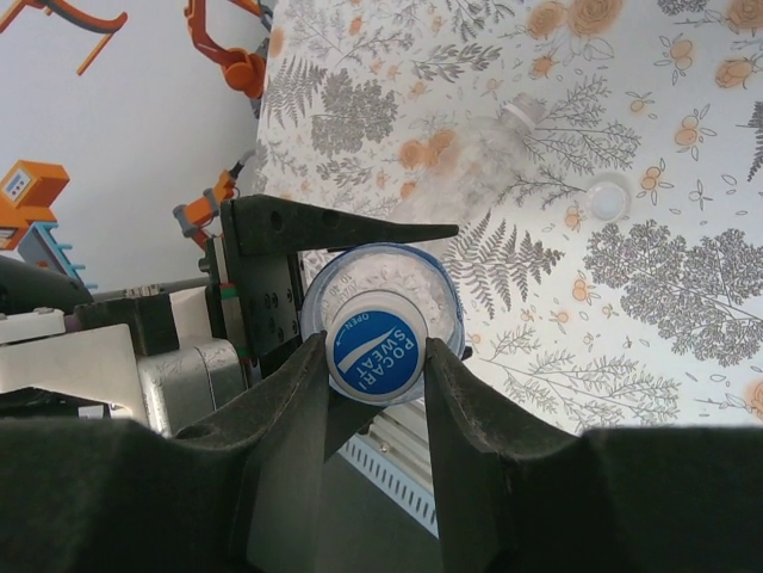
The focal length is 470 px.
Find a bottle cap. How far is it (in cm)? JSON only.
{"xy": [377, 333], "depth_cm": 13.2}
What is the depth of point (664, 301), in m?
0.34
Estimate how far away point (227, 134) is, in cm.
75.5
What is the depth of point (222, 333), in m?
0.18
